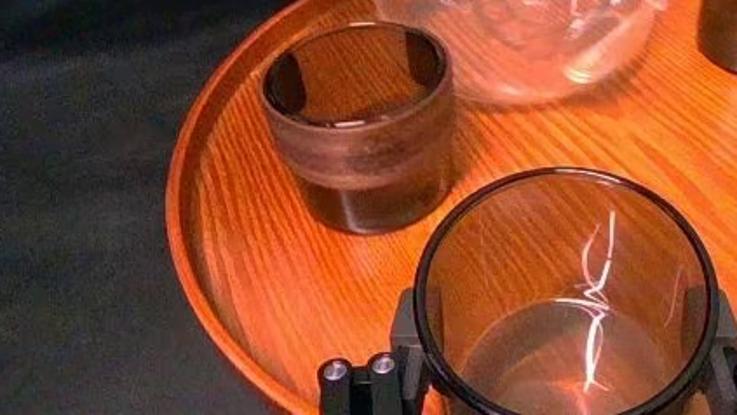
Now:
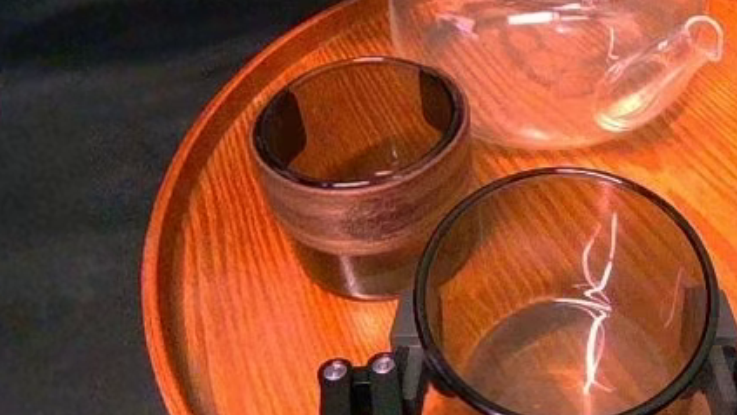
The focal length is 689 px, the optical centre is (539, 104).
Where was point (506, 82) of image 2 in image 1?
[482, 42]
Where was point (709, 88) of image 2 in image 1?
[664, 46]
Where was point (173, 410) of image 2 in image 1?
[208, 323]
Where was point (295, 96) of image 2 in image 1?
[295, 57]
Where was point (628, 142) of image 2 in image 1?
[592, 94]
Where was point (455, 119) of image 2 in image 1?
[439, 71]
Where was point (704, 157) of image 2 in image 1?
[661, 106]
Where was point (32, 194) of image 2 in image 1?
[52, 164]
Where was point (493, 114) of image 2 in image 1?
[471, 75]
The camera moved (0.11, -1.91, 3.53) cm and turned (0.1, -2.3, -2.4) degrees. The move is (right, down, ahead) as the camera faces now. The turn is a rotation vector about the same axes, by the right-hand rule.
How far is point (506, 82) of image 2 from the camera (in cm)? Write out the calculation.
Match in image 1: (482, 42)
Lens distortion: small
Without the rotation = (482, 42) rotated by (-0.1, 2.3, 2.4) degrees = (512, 42)
Disparity in y = 42 - 82 = -40 px
Pixels from centre = 42 - 104 = -62 px
Depth = (focal length · move down - pixels from centre · move ahead) / disparity = (689 · (-1.91) - (-62) · 3.53) / (-40) = (-1315.99 - (-218.86)) / (-40) = -1097.13 / (-40) = 27.4 cm
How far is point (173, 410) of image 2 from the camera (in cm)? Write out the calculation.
Match in image 1: (208, 323)
Lens distortion: small
Without the rotation = (208, 323) rotated by (-0.1, 2.3, 2.4) degrees = (233, 307)
Disparity in y = 307 - 410 = -103 px
Pixels from centre = 307 - 104 = 203 px
Depth = (focal length · move down - pixels from centre · move ahead) / disparity = (689 · (-1.91) - 203 · 3.53) / (-103) = (-1315.99 - 716.59) / (-103) = -2032.58 / (-103) = 19.7 cm
